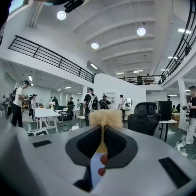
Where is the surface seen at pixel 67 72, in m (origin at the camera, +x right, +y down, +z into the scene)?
(-1.793, -1.499, 3.043)

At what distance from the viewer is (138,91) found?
2921mm

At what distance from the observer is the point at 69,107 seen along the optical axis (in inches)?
85.92

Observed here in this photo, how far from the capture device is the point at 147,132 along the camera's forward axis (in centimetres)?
54.1

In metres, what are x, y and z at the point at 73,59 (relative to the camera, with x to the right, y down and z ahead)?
(-1.699, -2.581, 3.336)

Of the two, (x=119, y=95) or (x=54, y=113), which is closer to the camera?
(x=54, y=113)

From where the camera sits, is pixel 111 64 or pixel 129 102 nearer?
pixel 129 102

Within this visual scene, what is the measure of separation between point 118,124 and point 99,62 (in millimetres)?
6193

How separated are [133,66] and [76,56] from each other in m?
5.629

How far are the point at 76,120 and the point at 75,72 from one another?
2.917 meters

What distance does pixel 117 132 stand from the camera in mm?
71

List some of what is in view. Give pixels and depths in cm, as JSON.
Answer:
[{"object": "sponge", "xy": [105, 117], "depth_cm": 10.5}]

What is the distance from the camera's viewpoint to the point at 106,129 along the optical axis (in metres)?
0.095

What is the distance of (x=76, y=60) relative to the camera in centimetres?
353.7

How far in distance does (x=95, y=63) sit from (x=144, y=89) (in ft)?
14.958

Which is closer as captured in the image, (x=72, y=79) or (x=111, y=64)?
(x=72, y=79)

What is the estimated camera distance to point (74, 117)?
3.442 metres

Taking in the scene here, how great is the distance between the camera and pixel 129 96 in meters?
3.175
